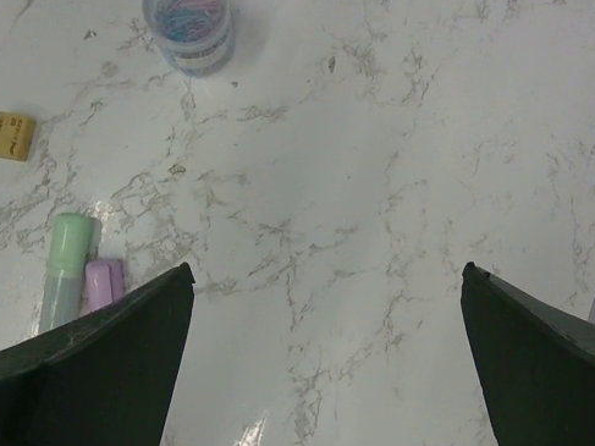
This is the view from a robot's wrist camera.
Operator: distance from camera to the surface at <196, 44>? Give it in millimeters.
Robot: Maybe 334 millimeters.
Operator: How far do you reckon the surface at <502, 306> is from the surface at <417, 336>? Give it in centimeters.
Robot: 27.3 centimeters
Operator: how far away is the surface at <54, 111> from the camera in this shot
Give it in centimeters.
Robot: It's roughly 37.5 centimeters from the lens.
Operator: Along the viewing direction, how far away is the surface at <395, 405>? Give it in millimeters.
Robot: Roughly 365 millimeters.
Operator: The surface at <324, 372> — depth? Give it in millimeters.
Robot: I'd say 365 millimeters.
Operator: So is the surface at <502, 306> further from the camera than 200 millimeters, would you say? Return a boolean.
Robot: False
